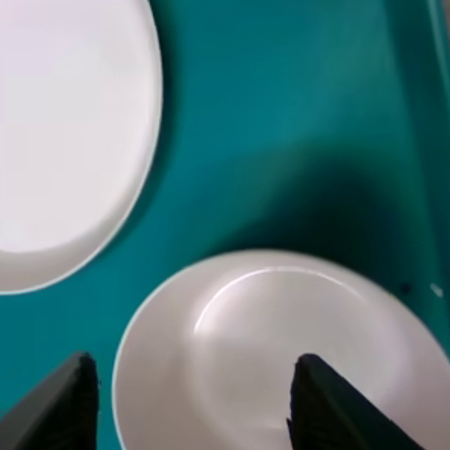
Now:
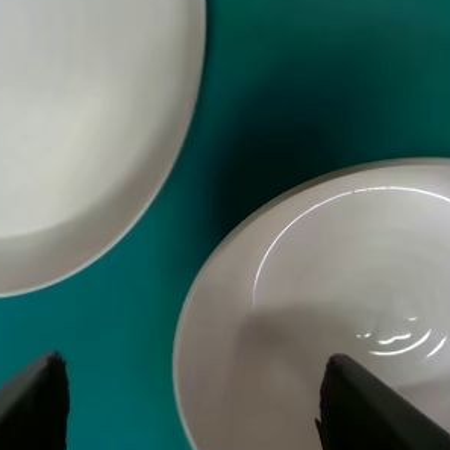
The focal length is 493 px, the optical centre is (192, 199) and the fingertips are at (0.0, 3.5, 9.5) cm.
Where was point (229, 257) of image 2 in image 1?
[174, 294]
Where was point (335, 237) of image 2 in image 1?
[259, 299]
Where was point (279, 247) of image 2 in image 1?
[219, 299]
